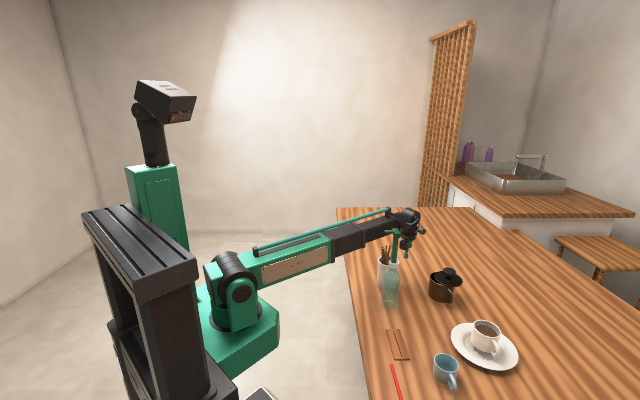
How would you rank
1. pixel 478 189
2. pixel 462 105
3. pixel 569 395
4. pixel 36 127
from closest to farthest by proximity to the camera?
pixel 569 395 < pixel 478 189 < pixel 462 105 < pixel 36 127

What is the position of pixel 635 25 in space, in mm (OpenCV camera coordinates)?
(2178, -1204, 2079)

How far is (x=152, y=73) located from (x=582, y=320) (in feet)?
11.748

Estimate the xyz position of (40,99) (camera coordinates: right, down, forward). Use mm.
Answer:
(-2432, -874, 2621)

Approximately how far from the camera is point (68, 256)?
2914 mm

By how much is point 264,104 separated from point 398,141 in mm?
1438

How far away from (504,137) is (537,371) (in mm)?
2862

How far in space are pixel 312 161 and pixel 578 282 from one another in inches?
94.05

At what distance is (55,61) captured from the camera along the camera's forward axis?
277.4 cm

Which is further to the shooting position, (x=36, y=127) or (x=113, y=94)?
(x=113, y=94)

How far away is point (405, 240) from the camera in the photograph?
1.286 meters

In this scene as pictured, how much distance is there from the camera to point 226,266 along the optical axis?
2.826ft

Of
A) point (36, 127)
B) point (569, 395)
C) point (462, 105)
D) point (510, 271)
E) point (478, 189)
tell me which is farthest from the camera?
point (36, 127)

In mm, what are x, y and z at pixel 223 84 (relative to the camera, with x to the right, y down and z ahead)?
(-950, -1136, 2964)

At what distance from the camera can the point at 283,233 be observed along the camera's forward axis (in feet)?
11.540

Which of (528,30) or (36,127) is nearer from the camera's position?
(36,127)

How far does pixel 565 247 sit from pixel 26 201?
3.958 m

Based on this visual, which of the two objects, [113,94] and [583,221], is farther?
[113,94]

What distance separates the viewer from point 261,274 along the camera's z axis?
0.898 m

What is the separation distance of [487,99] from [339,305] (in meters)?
2.508

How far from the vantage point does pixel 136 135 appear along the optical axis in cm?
311.4

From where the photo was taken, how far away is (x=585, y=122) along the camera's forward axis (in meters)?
2.465

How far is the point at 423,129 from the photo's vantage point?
10.320 feet
